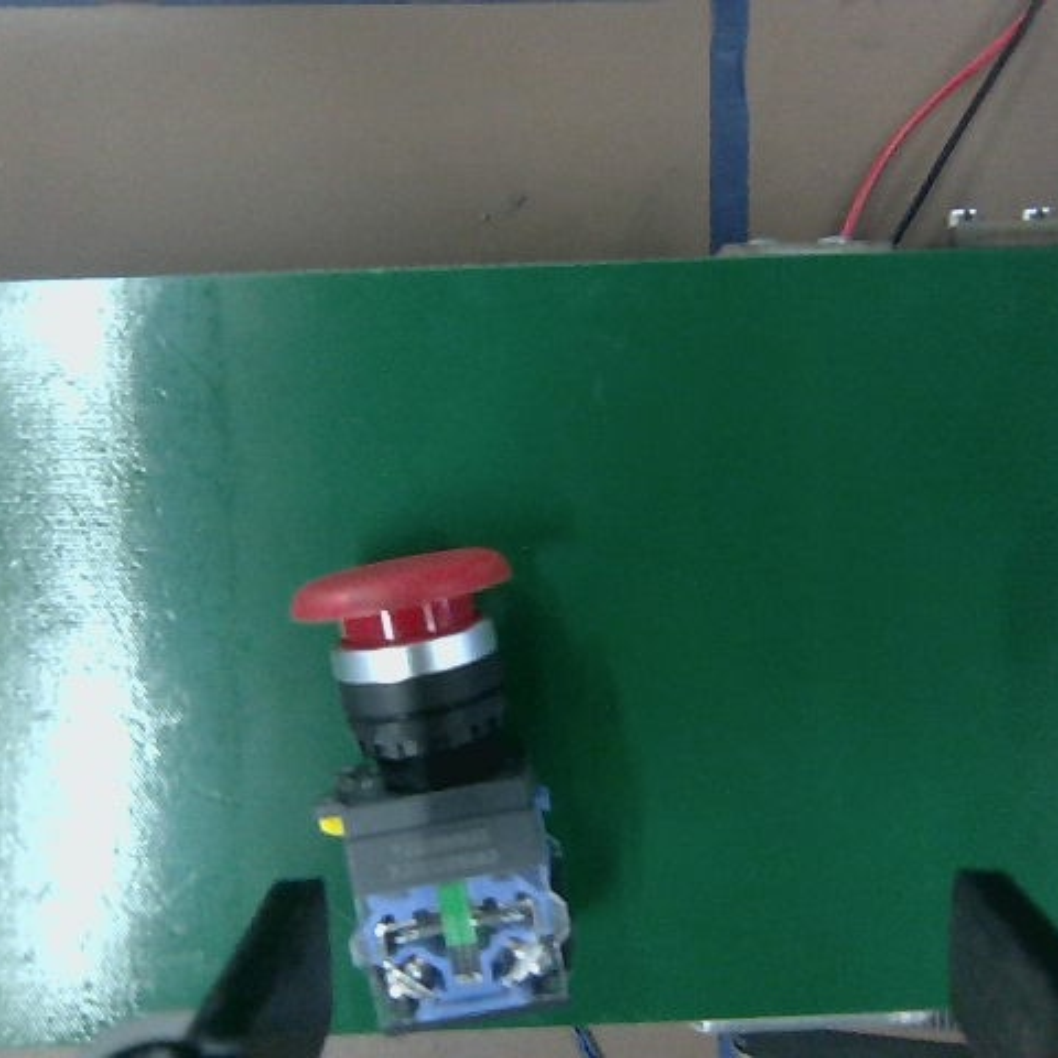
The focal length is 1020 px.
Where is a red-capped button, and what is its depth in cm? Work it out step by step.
Pixel: (400, 600)
Endpoints: (300, 621), (505, 580)
Size in pixels = √((505 - 300)² + (621 - 580)²) = 209 px
Real size ≈ 3.8 cm
Distance = focal length · real size / size in pixels = 1020 · 3.8 / 209 = 18.5 cm
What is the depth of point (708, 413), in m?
0.20
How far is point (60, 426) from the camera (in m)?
0.20
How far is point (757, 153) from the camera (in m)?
0.27
